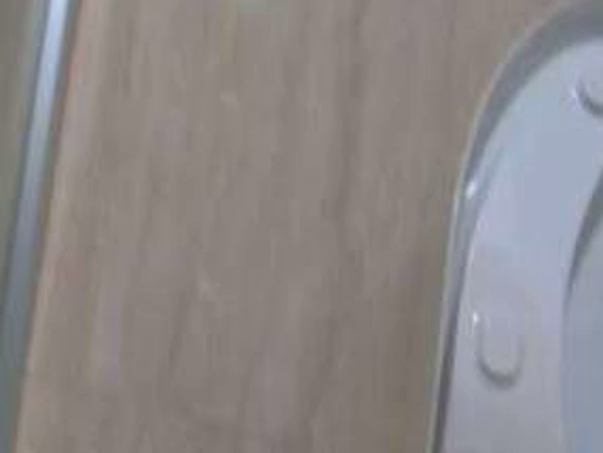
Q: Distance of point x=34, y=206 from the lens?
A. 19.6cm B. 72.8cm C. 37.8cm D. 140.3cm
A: B. 72.8cm
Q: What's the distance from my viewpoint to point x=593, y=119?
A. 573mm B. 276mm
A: A. 573mm
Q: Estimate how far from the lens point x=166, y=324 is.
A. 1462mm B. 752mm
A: B. 752mm
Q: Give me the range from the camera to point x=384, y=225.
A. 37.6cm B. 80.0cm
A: B. 80.0cm
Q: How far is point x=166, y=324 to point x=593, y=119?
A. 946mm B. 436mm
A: B. 436mm
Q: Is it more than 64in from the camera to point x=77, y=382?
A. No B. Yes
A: A. No
